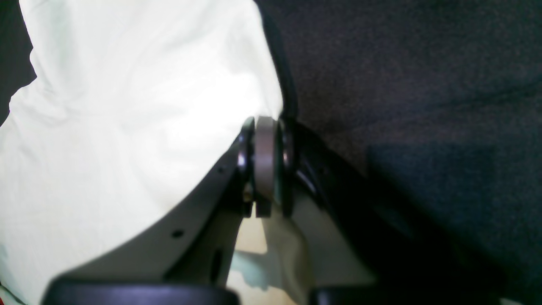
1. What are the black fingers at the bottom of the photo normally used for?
Gripping
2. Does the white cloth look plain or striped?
Plain
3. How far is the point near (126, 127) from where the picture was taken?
162 mm
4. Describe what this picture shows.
Black gripper fingers reach toward the edge of a white cloth lying on a dark surface.
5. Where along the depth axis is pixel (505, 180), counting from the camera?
82 mm
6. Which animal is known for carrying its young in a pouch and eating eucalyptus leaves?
The koala carries its young in a pouch and eats eucalyptus leaves.
